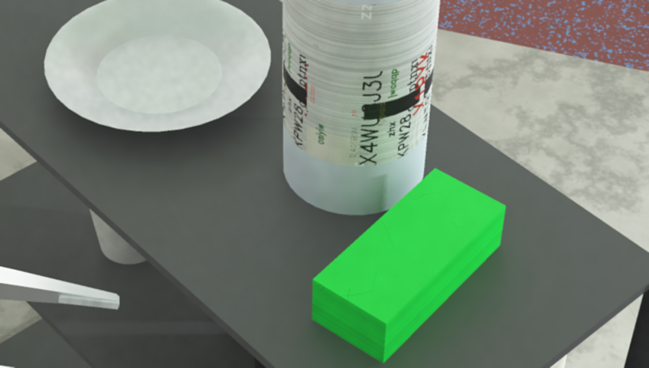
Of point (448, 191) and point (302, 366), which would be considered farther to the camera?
point (448, 191)

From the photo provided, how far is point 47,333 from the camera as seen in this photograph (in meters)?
1.222

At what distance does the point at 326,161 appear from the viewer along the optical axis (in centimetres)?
80.7

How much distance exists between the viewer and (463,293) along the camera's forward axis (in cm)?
78.8

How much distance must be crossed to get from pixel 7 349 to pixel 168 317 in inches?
10.45

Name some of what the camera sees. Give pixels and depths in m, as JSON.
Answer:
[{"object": "plate", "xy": [157, 63], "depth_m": 0.928}]

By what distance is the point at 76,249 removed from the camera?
1.052m

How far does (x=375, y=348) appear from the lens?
747 mm

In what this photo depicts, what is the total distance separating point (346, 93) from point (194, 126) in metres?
0.154

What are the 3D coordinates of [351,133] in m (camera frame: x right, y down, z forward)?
(0.015, -0.029, 0.788)

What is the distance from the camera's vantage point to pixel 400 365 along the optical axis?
74.9 centimetres

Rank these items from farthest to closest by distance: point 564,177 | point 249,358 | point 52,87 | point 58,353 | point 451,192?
point 564,177 > point 58,353 > point 249,358 > point 52,87 > point 451,192

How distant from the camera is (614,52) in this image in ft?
8.263

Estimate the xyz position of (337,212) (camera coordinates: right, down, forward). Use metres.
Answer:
(0.008, 0.017, 0.832)

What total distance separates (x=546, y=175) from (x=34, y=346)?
20.98 inches

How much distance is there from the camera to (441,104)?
1.470 meters

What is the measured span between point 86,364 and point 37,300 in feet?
1.450

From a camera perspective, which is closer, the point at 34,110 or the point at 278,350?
the point at 278,350
